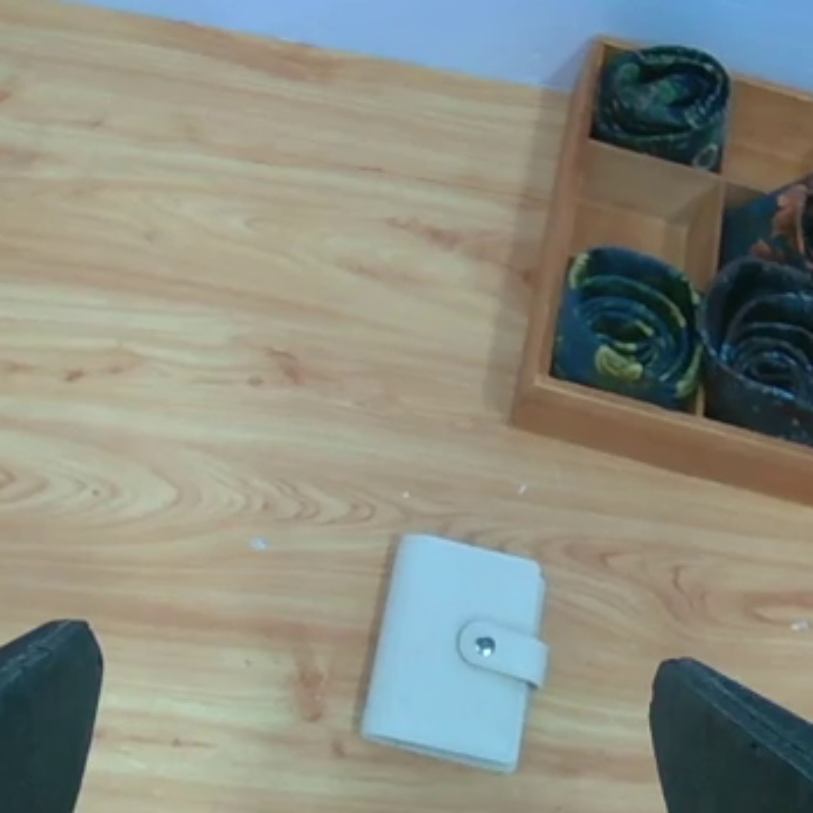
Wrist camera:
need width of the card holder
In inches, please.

3.3

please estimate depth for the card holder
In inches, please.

19.4

